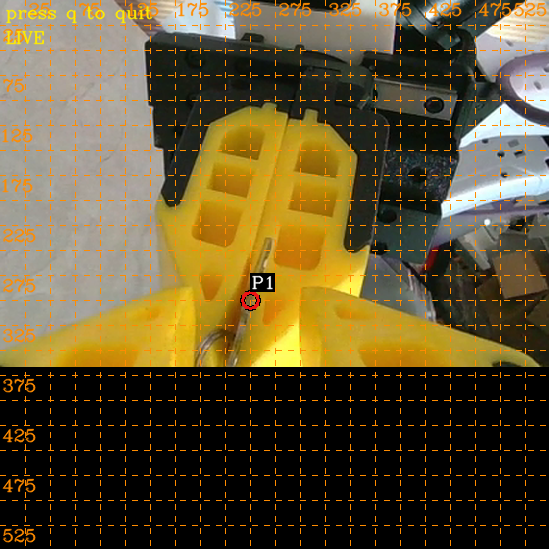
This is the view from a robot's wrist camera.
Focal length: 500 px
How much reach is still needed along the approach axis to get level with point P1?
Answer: 0.9 cm.
